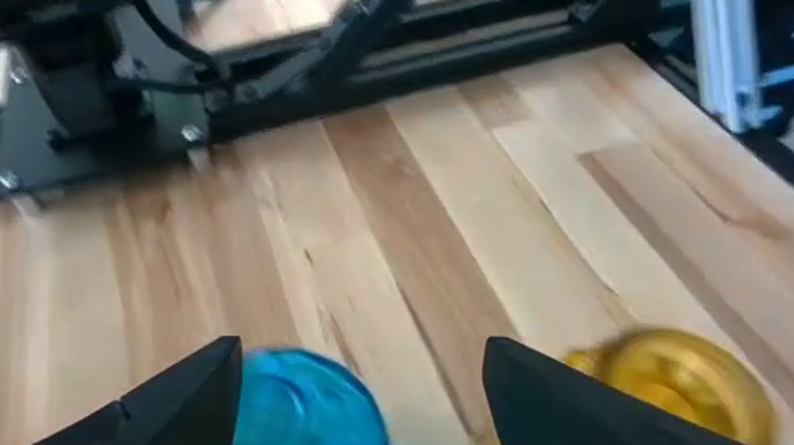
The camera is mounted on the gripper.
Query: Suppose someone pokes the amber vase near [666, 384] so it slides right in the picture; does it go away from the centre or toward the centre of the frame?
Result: away from the centre
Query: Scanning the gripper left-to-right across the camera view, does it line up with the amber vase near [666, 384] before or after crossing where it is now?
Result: after
